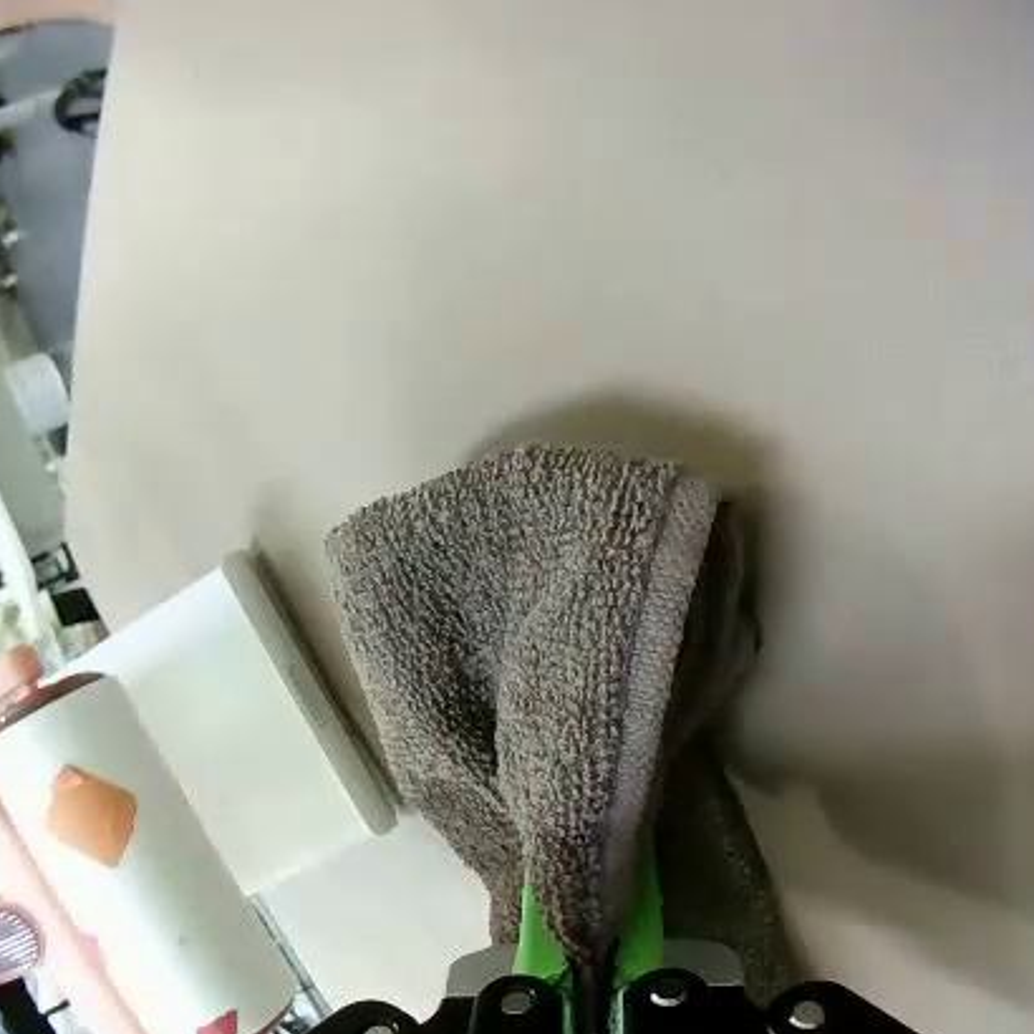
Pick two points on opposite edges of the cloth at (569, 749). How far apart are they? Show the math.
Physical size ≈ 7.1 cm
Edge pixels: (515, 449), (607, 955)
Apparent size = √((607 − 515)² + (955 − 449)²) = 514 px
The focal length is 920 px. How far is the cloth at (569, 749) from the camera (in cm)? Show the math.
Depth = focal length × physical size ÷ apparent size = 920 × 7.1 ÷ 514 = 12.7 cm
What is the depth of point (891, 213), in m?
0.077
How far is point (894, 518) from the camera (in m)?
0.095
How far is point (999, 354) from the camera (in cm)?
7.4
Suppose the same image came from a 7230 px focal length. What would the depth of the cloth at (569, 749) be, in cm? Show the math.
Depth = focal length × physical size ÷ apparent size = 7230 × 7.1 ÷ 514 = 99.9 cm
